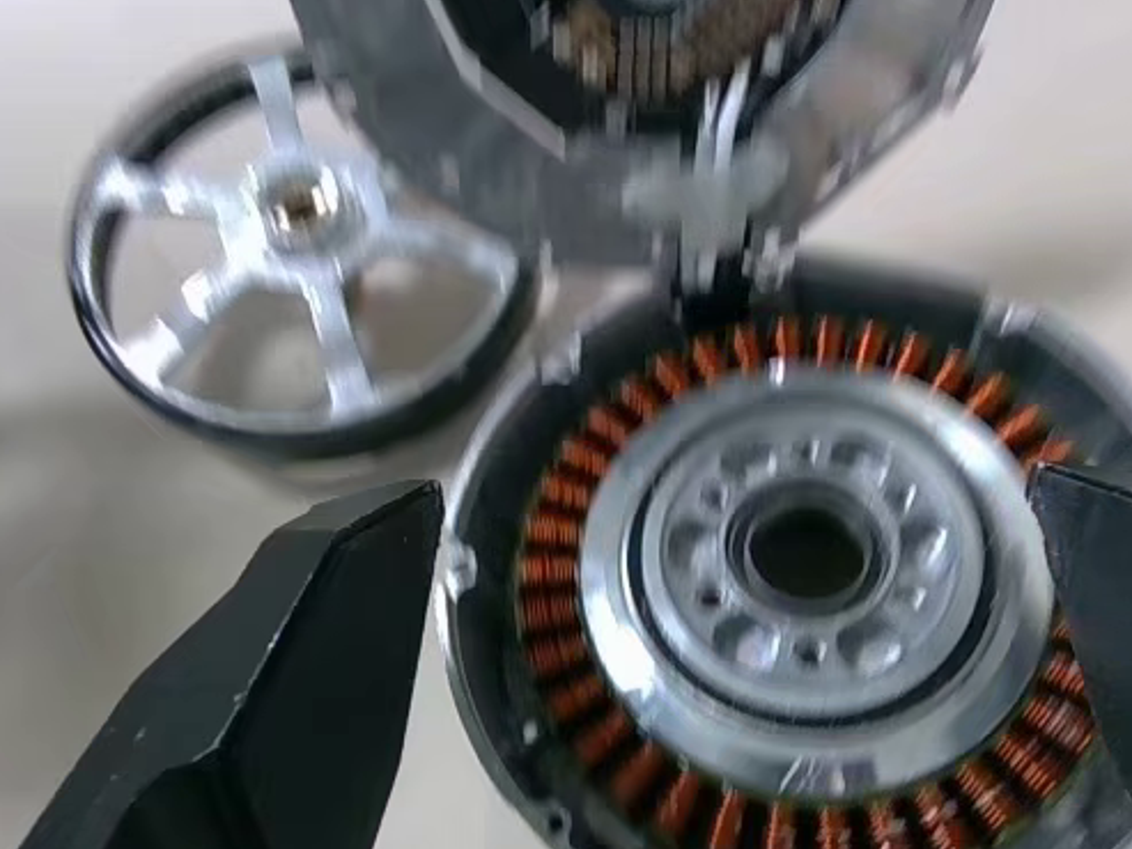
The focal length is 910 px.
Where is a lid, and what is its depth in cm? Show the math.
Location: (533, 24)
Opposite edges: (315, 58), (972, 58)
Size in the image = 972 - 315 = 657 px
True size: about 8.8 cm
Distance from the camera = focal length * true size / size in the image = 910 * 8.8 / 657 = 12.2 cm
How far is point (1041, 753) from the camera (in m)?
0.10
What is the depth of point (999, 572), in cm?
11.3
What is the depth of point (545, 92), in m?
0.12
